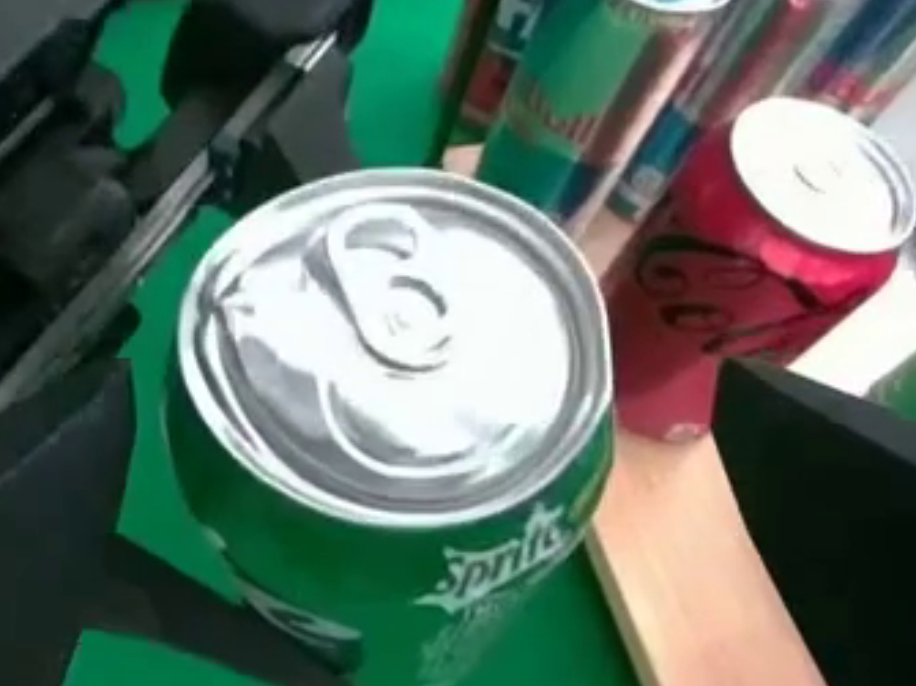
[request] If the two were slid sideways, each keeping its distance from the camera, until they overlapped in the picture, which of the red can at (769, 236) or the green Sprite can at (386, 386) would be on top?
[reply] The green Sprite can
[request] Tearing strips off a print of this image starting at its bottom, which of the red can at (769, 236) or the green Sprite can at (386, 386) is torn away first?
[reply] The green Sprite can
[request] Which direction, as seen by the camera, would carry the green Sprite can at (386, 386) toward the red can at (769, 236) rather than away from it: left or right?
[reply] Right
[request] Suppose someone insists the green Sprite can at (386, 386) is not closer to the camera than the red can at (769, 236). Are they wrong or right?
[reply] Wrong
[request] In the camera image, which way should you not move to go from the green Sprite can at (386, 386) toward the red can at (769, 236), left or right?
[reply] Left
